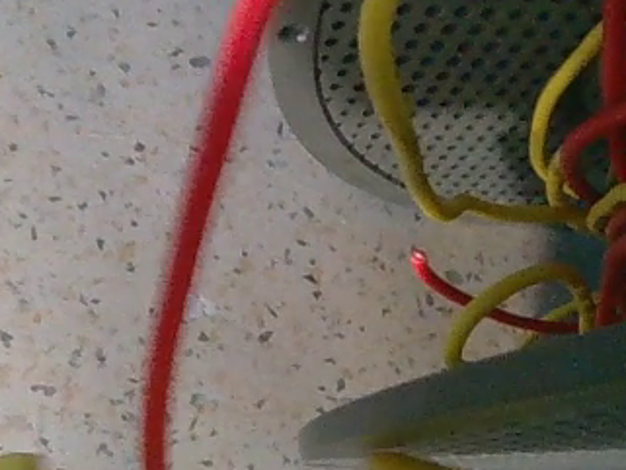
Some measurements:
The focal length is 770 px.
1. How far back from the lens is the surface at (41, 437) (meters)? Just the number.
0.154
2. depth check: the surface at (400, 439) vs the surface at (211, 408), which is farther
surface at (211, 408)
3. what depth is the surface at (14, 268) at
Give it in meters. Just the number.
0.161
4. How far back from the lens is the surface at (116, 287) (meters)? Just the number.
0.169
